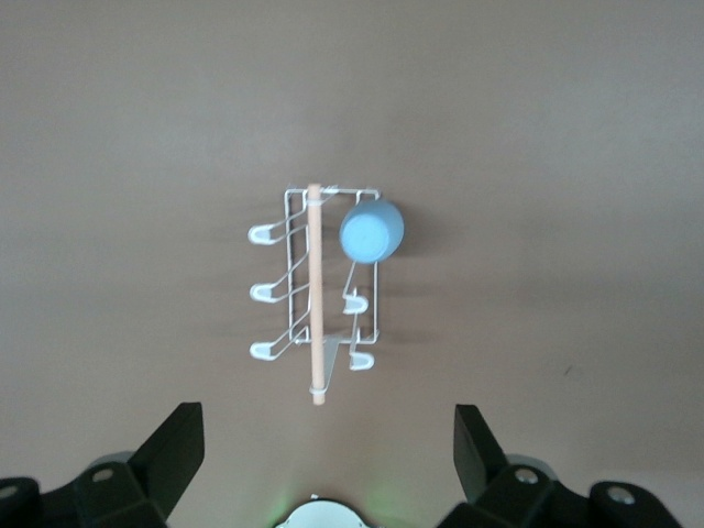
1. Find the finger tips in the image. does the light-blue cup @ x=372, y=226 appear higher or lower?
Higher.
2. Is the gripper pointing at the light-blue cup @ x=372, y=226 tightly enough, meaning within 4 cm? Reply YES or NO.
NO.
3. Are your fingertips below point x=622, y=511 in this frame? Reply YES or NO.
NO.
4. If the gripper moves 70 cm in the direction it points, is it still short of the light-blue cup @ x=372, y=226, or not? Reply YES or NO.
NO.
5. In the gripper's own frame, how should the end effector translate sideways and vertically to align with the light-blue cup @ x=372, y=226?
Right: 2.8 cm, up: 8.2 cm.
